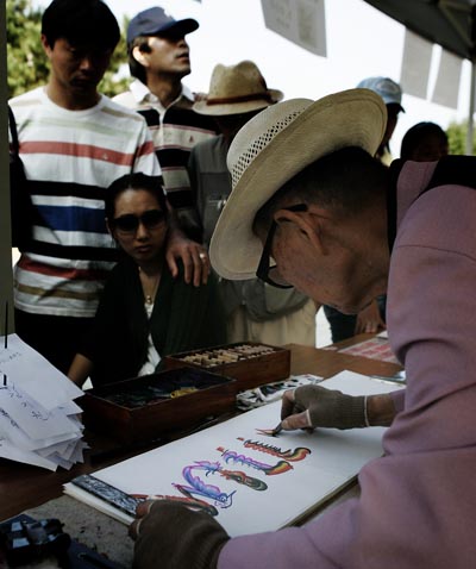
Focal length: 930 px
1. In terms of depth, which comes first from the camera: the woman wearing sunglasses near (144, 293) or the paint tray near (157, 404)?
the paint tray
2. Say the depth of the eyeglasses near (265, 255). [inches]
67.5 in
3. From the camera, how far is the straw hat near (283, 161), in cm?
161.6 cm
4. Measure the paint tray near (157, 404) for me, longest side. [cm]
30.3 cm
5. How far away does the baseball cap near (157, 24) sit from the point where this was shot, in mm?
2883 mm
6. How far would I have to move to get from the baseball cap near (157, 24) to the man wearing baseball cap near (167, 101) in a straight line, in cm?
24.0 cm
